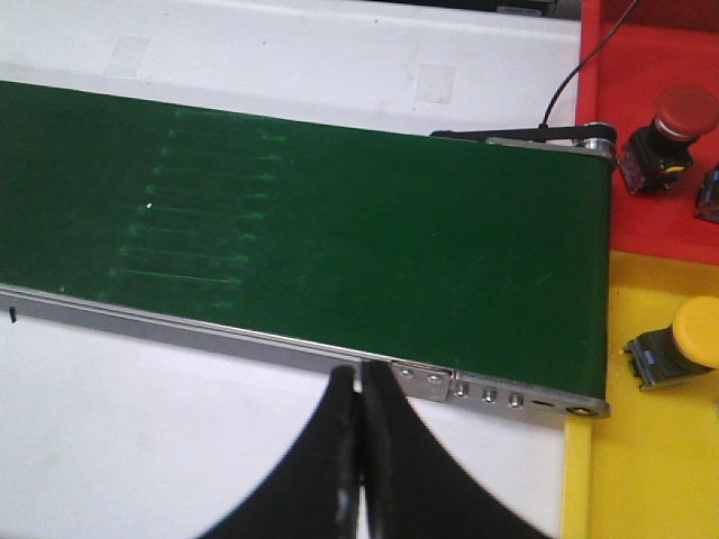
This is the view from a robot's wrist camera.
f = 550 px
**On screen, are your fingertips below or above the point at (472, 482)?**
Above

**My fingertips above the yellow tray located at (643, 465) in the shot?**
Yes

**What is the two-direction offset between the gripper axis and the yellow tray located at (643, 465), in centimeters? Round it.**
Right 17 centimeters; down 16 centimeters

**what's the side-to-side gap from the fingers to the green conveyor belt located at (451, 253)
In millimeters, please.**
Right 51 millimeters

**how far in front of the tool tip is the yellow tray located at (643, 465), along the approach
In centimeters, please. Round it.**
Around 17 centimeters

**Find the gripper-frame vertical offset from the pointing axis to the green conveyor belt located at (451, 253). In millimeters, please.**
Down 40 millimeters

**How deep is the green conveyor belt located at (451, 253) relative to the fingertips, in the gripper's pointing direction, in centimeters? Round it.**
Around 20 centimeters

